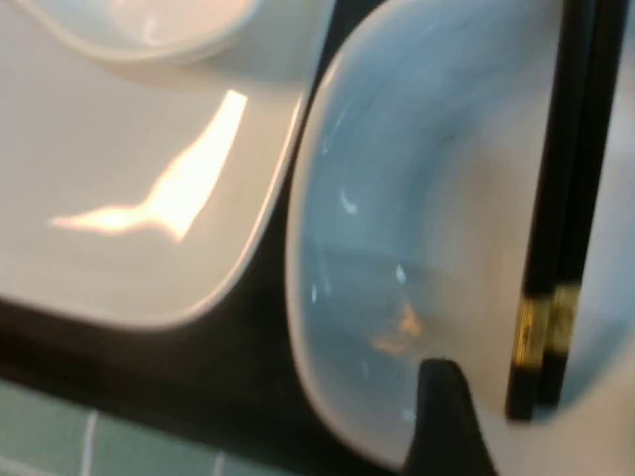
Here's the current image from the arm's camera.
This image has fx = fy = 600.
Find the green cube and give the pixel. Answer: not in the image
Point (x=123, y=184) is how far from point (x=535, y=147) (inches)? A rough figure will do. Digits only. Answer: 4
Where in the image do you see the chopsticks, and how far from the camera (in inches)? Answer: (x=571, y=164), 5 inches
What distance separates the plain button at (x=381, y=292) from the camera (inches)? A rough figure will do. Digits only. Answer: can't see any plain button
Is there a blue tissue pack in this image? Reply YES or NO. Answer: NO
